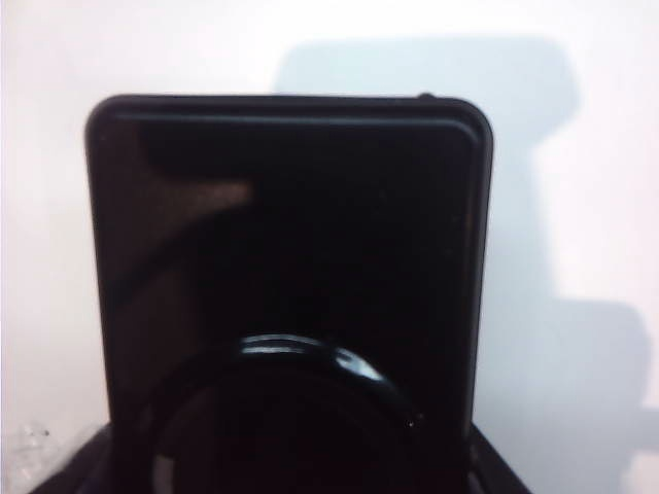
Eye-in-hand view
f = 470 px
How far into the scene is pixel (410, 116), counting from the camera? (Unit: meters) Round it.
0.07 meters
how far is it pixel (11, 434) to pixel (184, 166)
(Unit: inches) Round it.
6 inches
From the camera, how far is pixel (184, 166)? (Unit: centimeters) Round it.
8 centimeters
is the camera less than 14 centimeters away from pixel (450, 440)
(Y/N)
Y
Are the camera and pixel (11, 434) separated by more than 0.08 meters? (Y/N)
Y
